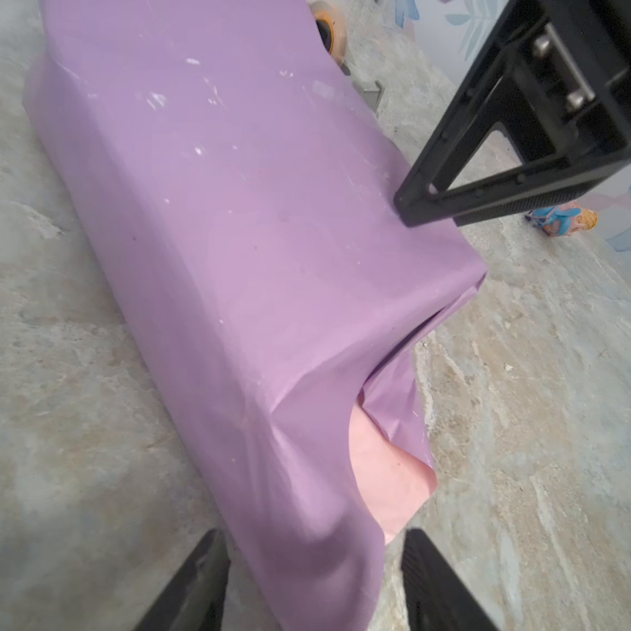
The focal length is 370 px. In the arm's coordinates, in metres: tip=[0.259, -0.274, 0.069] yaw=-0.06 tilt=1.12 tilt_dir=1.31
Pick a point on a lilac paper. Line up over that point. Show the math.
Lilac paper: pixel (230, 167)
Spot straight below the gripper: (302, 554)
Error right in the image ~ -0.039 m
Error up in the image ~ 0.107 m
Image right, in the arm's axes = (cos(yaw), sin(yaw)) = (cos(-0.06), sin(-0.06)) = (0.998, -0.060)
Image up, in the arm's axes = (-sin(yaw), cos(yaw)) = (0.060, 0.998)
Move = error right * image right + error up * image up = -0.039 * (0.998, -0.060) + 0.107 * (0.060, 0.998) = (-0.033, 0.109) m
Target = tip + move = (0.259, -0.274) + (-0.033, 0.109) = (0.226, -0.165) m
Distance to move = sqrt((-0.033)**2 + 0.109**2) = 0.114 m
Lined up already (within 0.02 m)? 0.114 >= 0.02, so no
